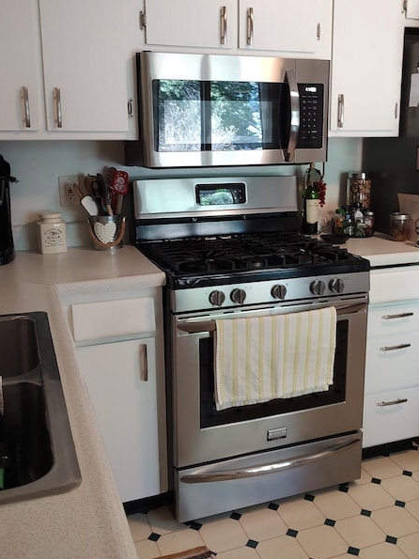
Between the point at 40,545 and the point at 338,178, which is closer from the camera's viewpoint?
the point at 40,545

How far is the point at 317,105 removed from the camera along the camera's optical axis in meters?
2.35

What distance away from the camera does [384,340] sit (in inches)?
95.4

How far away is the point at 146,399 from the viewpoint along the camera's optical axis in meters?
2.12

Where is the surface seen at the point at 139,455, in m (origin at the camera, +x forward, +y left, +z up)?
(2.15, 0.26, -0.65)

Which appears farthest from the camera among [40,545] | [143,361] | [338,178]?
[338,178]

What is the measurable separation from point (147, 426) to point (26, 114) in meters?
1.22

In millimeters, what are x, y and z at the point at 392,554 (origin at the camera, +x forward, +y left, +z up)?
(2008, -642, -964)

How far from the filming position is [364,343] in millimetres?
2271

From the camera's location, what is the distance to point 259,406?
2169mm

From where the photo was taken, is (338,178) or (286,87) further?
(338,178)

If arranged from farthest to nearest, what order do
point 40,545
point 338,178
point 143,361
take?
point 338,178 > point 143,361 > point 40,545

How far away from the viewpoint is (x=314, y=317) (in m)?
2.10

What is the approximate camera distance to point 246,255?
2.18 meters

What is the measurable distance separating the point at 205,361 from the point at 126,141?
1007 millimetres

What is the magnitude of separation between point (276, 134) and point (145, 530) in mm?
1629

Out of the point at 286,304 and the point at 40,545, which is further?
the point at 286,304

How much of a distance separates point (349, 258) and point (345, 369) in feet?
1.48

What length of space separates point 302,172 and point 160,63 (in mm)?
995

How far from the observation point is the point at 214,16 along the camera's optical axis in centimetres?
218

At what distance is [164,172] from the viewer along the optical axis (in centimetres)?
251

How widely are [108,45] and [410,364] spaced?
183 cm

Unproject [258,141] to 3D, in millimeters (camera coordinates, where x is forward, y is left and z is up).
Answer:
(2291, -203, 569)
